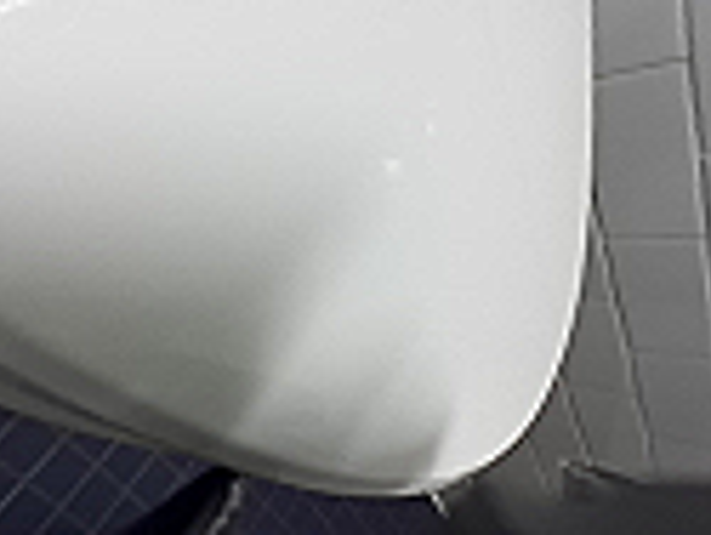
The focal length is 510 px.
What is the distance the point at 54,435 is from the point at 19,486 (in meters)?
0.06

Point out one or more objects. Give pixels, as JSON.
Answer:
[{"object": "lid", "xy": [207, 213]}]

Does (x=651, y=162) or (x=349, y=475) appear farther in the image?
(x=651, y=162)

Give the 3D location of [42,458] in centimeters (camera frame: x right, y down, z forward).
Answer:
(-31.7, 19.4, 48.1)

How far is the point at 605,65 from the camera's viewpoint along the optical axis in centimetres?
41.5

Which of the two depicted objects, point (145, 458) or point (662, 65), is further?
point (145, 458)

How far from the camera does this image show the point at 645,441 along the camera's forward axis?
0.66 metres

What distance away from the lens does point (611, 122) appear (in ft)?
1.45

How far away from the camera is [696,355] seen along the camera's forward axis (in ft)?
1.79

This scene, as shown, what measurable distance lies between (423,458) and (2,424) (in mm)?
471

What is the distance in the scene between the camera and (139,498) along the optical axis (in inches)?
22.09

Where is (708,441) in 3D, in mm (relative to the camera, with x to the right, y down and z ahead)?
(399, 198, 612)

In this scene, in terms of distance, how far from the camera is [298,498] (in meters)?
0.76

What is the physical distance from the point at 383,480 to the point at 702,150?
1.347 ft

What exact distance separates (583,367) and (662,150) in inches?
11.36

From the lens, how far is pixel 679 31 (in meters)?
0.38

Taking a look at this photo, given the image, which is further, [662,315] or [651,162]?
[662,315]

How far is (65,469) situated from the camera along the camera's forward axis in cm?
49.8
